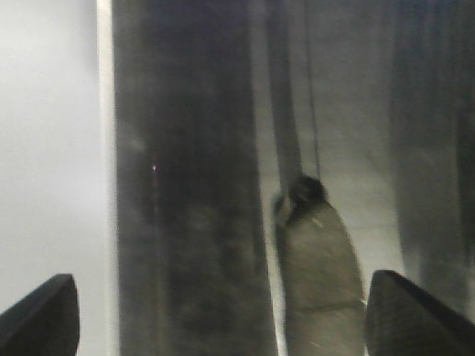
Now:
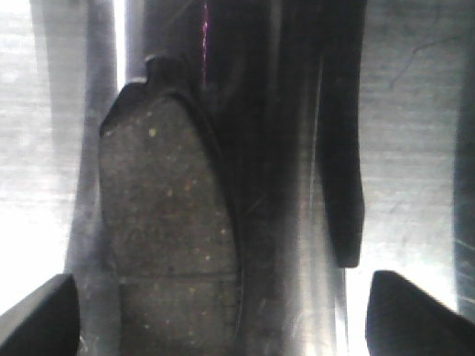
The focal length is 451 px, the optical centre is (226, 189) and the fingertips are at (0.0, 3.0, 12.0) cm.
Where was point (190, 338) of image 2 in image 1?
[341, 349]
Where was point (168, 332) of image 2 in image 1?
[327, 346]
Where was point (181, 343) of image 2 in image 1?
[335, 353]
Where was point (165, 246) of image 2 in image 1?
[324, 288]
